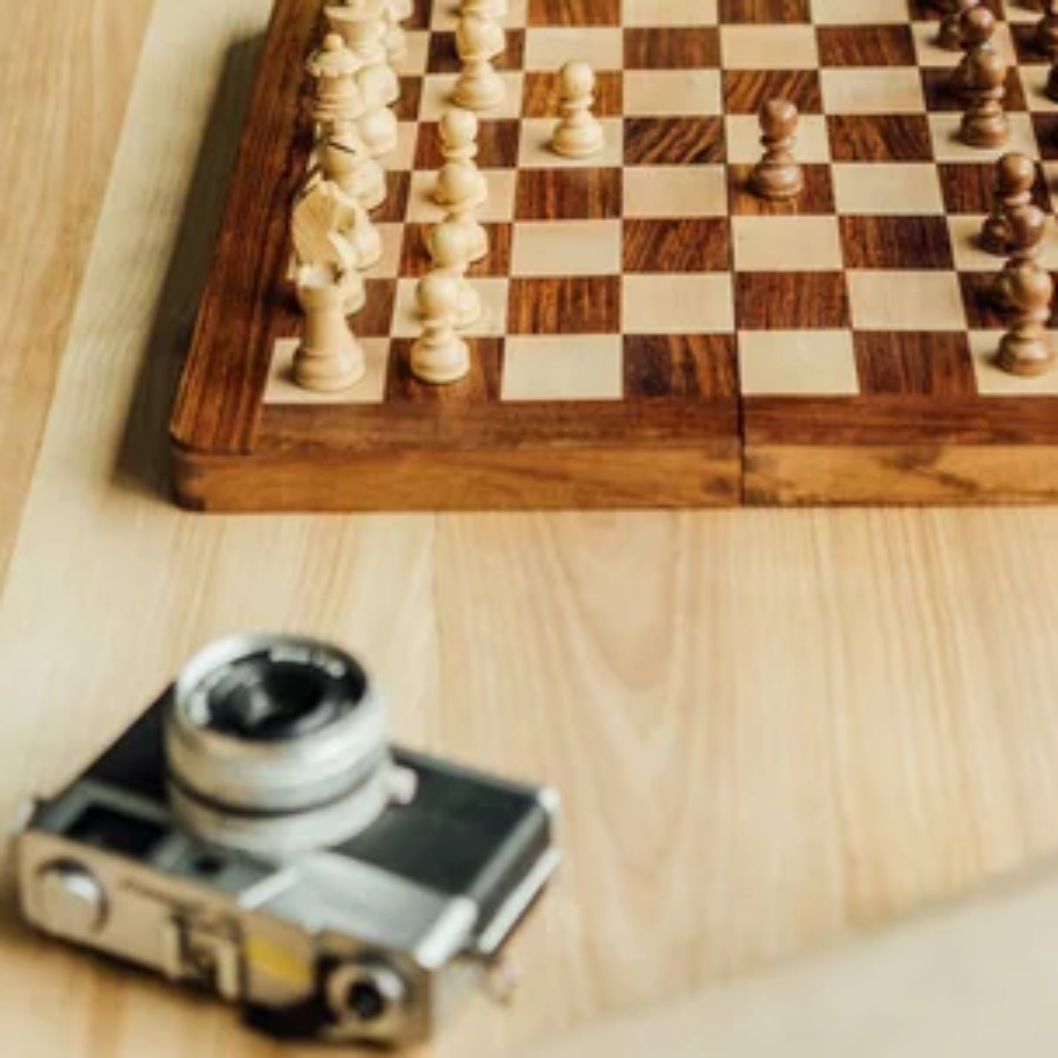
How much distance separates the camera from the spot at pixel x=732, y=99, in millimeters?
1595
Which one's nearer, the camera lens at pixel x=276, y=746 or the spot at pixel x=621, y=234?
camera lens at pixel x=276, y=746
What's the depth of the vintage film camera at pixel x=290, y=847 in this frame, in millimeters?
1205
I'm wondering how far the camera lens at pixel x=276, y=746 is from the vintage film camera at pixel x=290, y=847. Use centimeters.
3.2
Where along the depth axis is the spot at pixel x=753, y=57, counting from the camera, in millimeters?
1627
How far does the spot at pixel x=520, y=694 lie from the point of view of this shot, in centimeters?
131.2
